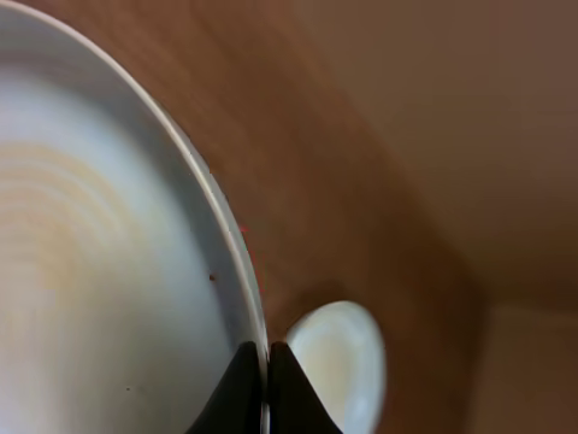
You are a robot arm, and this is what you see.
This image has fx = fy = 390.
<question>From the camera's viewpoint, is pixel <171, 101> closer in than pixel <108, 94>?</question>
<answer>no</answer>
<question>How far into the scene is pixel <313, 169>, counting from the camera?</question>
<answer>428 millimeters</answer>
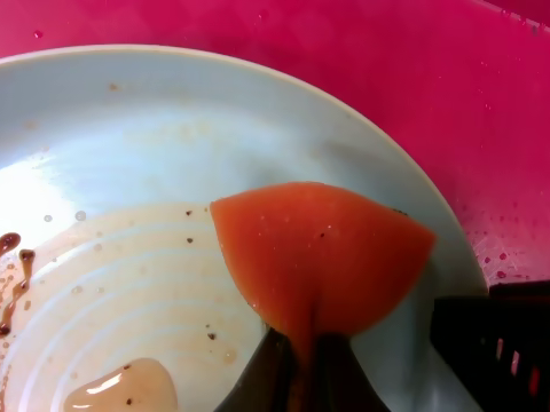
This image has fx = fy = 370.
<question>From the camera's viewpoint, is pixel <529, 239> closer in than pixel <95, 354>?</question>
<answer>no</answer>
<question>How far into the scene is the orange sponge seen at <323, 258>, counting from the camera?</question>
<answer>92 millimeters</answer>
